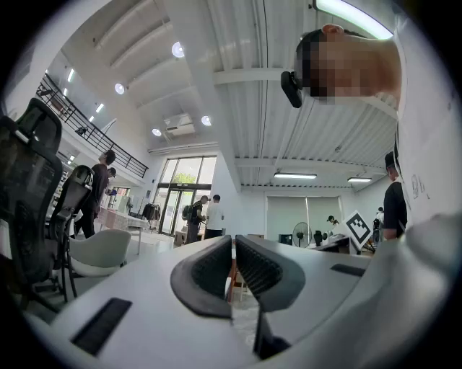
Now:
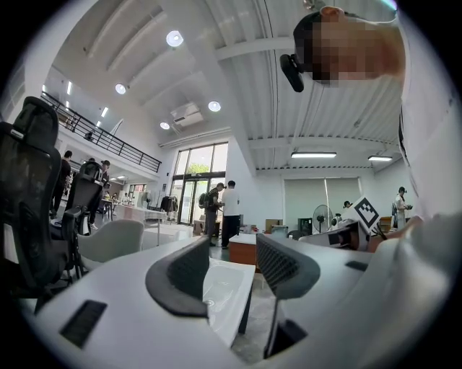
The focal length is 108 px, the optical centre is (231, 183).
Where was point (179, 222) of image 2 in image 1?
[160, 231]
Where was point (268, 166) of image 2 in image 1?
[253, 182]
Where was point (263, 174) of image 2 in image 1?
[248, 189]
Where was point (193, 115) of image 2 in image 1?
[186, 126]
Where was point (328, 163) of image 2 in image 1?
[309, 183]
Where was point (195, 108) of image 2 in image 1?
[189, 119]
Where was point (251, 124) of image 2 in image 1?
[239, 144]
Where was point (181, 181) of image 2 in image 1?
[166, 189]
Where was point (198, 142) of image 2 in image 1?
[188, 152]
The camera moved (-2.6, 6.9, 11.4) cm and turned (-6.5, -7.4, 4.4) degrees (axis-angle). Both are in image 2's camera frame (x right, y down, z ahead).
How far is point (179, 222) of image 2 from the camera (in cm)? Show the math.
Match in image 1: (160, 231)
Lens distortion: too large to triangulate
Estimated depth ≈ 501.0 cm
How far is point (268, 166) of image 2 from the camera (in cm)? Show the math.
Match in image 1: (253, 182)
Lens distortion: small
Without the rotation = (253, 182) rotated by (6.5, 7.4, -4.4) degrees = (268, 167)
Disparity in y = 167 - 166 = 1 px, too small to triangulate
Estimated depth ≈ 382.3 cm
